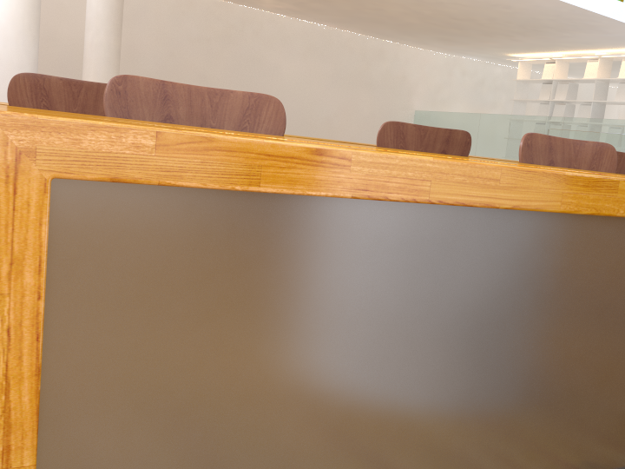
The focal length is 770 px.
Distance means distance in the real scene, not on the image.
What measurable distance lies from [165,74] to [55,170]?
1142cm

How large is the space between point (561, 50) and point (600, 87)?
0.83 meters

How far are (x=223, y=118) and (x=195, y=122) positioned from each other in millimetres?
62

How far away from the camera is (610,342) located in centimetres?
100

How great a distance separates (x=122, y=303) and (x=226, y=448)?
0.18 metres

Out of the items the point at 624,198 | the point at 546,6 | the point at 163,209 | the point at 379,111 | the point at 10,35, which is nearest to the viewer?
the point at 163,209

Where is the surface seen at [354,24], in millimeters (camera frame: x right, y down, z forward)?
(675, -3327, 12322)

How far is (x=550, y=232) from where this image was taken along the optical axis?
91 cm

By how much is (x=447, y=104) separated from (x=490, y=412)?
1358cm

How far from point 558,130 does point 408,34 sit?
343 inches

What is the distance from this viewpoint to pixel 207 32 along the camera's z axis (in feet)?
38.8

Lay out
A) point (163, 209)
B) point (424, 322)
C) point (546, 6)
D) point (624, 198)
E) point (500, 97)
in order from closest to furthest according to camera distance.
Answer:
1. point (163, 209)
2. point (424, 322)
3. point (624, 198)
4. point (546, 6)
5. point (500, 97)

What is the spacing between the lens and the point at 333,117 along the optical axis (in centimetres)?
1304

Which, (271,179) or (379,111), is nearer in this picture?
(271,179)

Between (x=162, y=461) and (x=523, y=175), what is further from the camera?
(x=523, y=175)

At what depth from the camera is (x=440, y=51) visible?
538 inches

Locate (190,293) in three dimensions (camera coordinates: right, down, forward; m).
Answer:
(-0.11, 0.05, 0.72)

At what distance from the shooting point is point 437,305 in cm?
85

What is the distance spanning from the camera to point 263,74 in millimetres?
12345

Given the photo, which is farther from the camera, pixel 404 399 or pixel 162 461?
pixel 404 399

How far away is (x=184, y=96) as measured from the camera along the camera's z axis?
1.62m

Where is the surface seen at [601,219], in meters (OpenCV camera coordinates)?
(0.37, -0.02, 0.95)

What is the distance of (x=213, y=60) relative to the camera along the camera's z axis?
11947 mm
